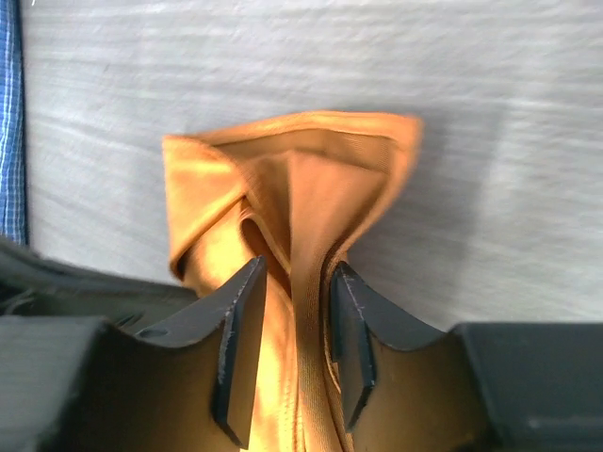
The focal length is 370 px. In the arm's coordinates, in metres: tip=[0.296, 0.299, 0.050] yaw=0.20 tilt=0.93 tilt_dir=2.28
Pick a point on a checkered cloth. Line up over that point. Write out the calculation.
Checkered cloth: at (9, 223)
Where the gripper would land: (295, 270)
Gap right in the picture: about -0.326 m
Gap up in the picture: about -0.002 m
Picture right, in the arm's axes = (cos(yaw), sin(yaw)) = (cos(0.20), sin(0.20)) = (0.980, 0.199)
Picture up, in the arm's axes = (-sin(yaw), cos(yaw)) = (-0.199, 0.980)
Move = gap right * picture right + gap up * picture up = -0.326 * (0.980, 0.199) + (-0.002) * (-0.199, 0.980) = (-0.319, -0.067) m
Target = tip + move = (0.296, 0.299) + (-0.319, -0.067) = (-0.023, 0.232) m
Length of the move = sqrt((-0.319)^2 + (-0.067)^2) = 0.326 m
Lined up before moving (within 0.02 m)? 0.326 >= 0.02, so no
